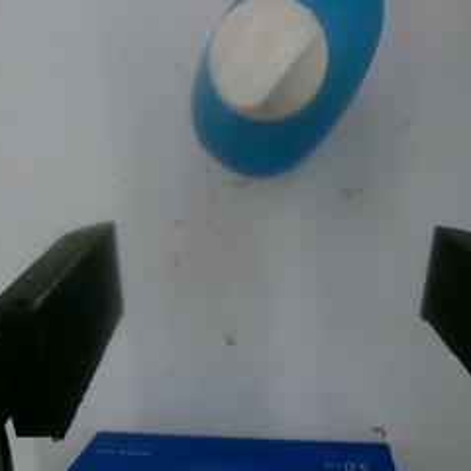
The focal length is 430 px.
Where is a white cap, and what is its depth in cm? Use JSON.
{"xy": [267, 50], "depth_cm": 10.7}
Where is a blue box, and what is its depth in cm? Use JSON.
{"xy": [118, 452], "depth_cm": 34.1}
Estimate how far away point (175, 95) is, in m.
0.308
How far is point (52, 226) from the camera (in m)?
0.343
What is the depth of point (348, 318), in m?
0.317
